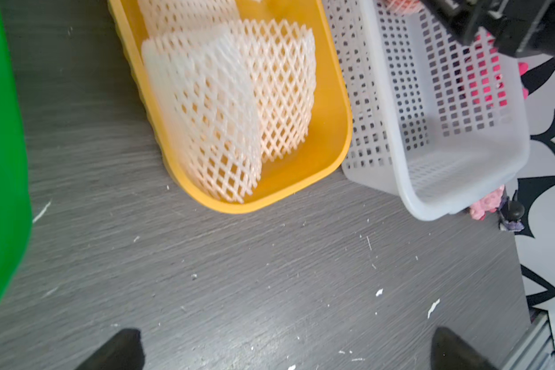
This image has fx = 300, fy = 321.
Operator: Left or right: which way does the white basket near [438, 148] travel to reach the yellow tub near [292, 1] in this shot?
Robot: left
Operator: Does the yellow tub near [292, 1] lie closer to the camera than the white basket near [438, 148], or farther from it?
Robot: closer
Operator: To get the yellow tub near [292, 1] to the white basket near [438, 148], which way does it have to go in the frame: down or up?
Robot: down
